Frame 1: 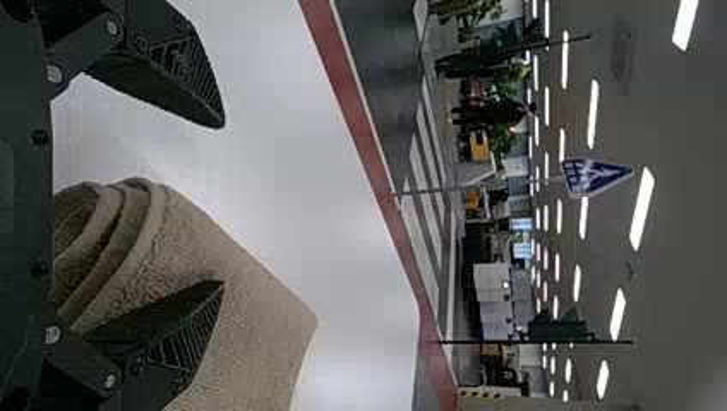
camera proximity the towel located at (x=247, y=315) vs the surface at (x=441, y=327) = the towel located at (x=247, y=315)
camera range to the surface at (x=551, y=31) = 26 feet
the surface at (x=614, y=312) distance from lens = 17 feet
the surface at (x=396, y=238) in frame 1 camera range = 12 feet
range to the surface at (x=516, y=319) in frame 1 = 26 feet
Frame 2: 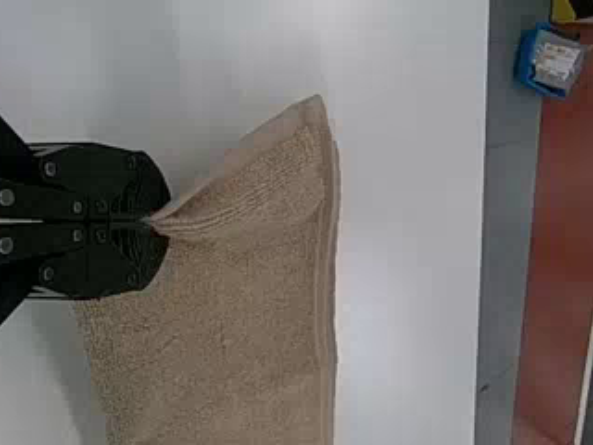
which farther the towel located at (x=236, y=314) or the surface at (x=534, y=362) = the surface at (x=534, y=362)
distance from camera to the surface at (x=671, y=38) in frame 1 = 12 feet
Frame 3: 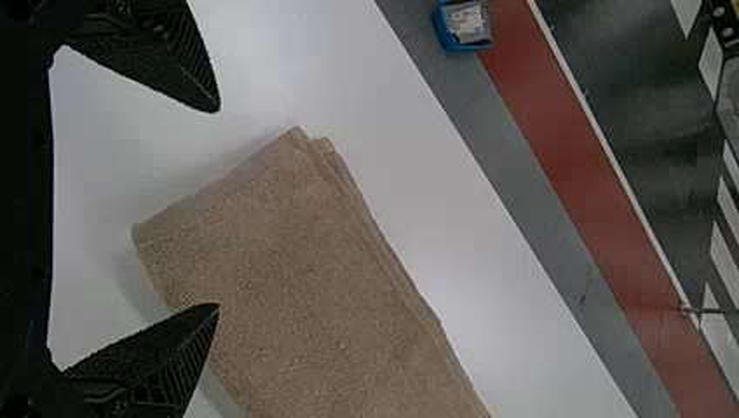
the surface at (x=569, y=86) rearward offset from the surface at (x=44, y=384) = 8 feet
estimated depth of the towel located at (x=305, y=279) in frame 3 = 1 foot
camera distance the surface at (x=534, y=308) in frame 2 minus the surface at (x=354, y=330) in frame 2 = 6 feet
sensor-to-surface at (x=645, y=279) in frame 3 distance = 8 feet
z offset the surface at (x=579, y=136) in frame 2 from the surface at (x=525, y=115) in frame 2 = 1 foot
